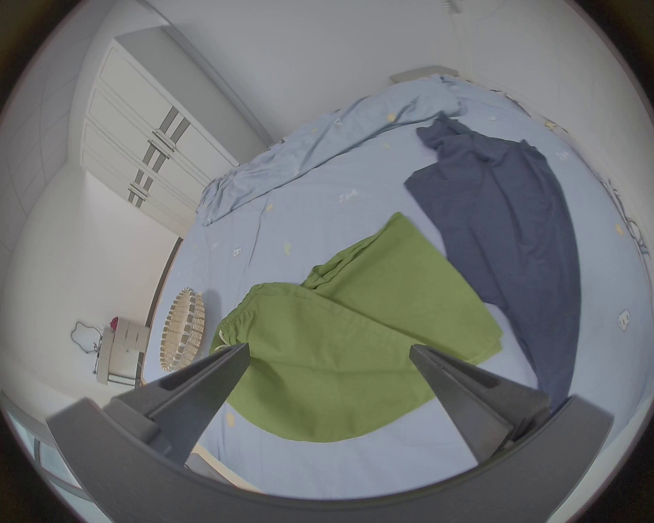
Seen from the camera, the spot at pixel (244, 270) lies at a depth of 48.8 centimeters.
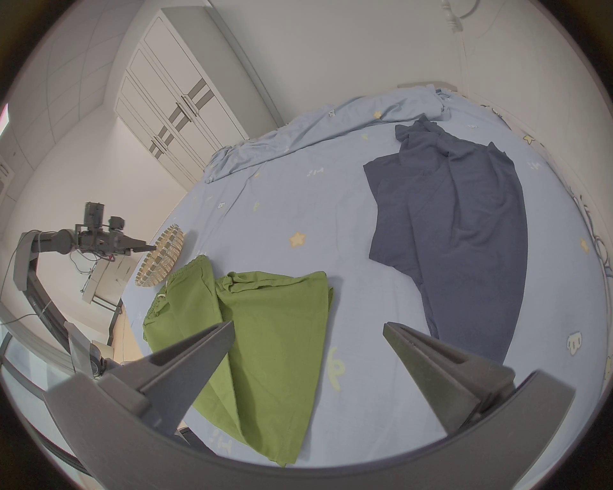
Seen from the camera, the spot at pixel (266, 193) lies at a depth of 49.6 centimeters.
